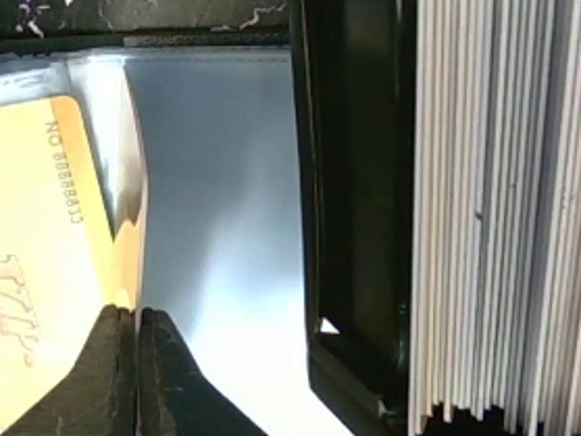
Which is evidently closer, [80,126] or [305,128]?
[305,128]

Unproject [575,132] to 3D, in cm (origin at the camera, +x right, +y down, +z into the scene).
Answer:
(3.1, -0.9, 9.6)

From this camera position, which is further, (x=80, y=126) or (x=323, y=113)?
(x=80, y=126)

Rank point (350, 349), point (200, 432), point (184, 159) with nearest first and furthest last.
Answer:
point (200, 432) → point (350, 349) → point (184, 159)

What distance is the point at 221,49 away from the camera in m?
0.159

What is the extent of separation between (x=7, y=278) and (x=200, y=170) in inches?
2.01

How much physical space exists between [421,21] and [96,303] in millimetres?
111

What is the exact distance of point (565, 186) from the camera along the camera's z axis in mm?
99

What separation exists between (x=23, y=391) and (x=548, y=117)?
14.4 centimetres

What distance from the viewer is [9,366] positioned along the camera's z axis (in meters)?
0.188

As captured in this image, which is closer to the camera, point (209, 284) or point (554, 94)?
point (554, 94)

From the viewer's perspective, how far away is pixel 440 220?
0.107 meters

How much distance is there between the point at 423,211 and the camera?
0.347 ft

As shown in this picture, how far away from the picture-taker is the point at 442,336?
0.114m

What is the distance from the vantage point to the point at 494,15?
0.313 feet

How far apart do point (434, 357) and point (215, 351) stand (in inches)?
3.26

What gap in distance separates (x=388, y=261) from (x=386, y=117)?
23 millimetres

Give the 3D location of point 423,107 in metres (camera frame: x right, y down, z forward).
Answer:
(0.015, -0.013, 0.100)

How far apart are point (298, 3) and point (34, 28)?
0.225 feet

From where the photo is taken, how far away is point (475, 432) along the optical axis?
0.122 m

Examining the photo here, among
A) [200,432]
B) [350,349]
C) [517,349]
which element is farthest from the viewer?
[350,349]

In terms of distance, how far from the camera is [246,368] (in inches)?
7.53

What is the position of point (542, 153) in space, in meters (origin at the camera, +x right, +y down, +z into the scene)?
(0.028, -0.007, 0.099)
